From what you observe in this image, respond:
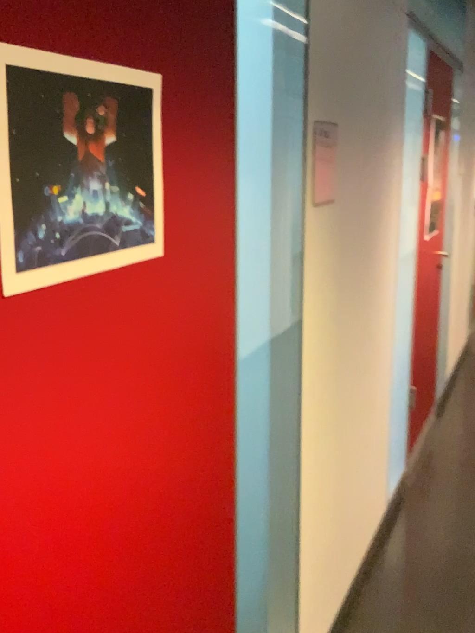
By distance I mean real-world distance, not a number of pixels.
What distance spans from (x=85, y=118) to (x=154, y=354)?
0.41 meters

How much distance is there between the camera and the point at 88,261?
101 cm

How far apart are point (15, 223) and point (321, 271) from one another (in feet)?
4.05

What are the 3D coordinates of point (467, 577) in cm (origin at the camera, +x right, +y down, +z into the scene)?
(90, 102, 293)

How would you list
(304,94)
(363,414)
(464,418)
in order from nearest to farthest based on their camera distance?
(304,94) → (363,414) → (464,418)

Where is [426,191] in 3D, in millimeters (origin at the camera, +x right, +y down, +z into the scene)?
(949, -628, 3734)

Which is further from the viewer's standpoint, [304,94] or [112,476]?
[304,94]

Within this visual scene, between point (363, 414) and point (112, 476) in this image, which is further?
point (363, 414)

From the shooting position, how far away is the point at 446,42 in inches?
183

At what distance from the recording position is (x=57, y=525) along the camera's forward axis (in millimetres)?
1005

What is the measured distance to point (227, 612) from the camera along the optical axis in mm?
1639

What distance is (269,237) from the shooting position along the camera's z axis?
76.1 inches

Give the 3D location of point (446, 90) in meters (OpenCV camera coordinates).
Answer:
(1.03, -1.11, 3.63)

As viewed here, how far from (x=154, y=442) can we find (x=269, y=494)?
0.92 meters

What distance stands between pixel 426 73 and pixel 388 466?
1831 mm

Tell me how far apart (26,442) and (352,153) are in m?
1.80

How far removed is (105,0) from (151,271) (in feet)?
1.32

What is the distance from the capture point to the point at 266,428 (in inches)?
80.0

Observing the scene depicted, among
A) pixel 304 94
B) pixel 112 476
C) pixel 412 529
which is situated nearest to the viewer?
pixel 112 476

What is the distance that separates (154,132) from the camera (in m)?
1.12

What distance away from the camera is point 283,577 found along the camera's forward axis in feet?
7.08

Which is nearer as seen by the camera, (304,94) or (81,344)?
(81,344)

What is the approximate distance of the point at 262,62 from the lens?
5.98 ft
